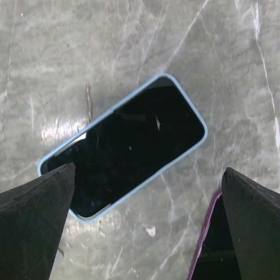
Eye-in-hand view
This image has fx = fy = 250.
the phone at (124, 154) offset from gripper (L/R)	left 2.5 cm
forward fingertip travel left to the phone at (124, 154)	5.7 cm
